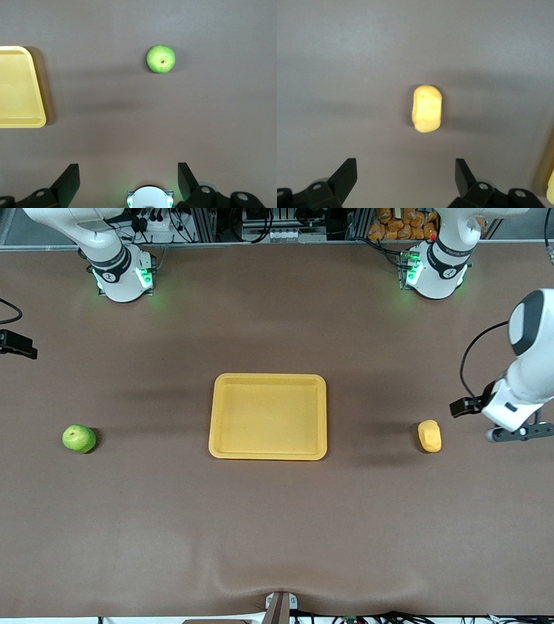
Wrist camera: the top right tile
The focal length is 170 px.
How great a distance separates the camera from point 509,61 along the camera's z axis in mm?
305

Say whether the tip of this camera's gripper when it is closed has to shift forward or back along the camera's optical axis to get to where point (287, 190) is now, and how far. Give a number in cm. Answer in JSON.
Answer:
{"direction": "back", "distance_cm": 6.5}

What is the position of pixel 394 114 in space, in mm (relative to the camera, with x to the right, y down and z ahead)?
(-46, 19, 343)

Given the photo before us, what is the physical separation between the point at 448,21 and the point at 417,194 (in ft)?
1.224

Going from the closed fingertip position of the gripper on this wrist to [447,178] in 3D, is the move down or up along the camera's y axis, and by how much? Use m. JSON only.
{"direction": "down", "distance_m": 0.100}

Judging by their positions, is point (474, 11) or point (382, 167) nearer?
point (474, 11)

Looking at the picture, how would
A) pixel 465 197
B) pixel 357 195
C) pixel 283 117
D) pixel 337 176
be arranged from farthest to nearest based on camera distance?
pixel 357 195
pixel 283 117
pixel 337 176
pixel 465 197

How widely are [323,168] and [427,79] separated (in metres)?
0.313

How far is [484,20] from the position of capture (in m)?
0.290

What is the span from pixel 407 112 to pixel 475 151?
16.6 centimetres

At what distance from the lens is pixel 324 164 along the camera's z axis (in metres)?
0.383

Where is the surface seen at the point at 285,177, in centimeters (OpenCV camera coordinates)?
(-31.4, 17.1, 39.8)

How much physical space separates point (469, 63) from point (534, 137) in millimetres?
205

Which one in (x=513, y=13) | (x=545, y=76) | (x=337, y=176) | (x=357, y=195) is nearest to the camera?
(x=337, y=176)

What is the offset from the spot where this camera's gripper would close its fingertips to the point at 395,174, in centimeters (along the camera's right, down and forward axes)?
(-3.8, 9.4, 21.6)

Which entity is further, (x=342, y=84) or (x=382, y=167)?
(x=382, y=167)

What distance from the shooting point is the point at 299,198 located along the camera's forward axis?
101 mm

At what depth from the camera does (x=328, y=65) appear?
32.3 cm

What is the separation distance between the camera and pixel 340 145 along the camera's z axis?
36.8cm

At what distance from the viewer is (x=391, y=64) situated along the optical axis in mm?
317

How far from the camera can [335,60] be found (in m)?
0.320

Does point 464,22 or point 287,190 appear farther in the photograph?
point 464,22

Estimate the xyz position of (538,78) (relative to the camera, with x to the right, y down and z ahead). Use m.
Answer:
(0.227, -0.051, 0.311)

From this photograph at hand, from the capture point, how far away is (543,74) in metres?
0.308

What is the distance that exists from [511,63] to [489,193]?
10.96 inches

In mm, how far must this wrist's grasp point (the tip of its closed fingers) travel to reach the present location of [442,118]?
190

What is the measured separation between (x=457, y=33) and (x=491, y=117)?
0.174m
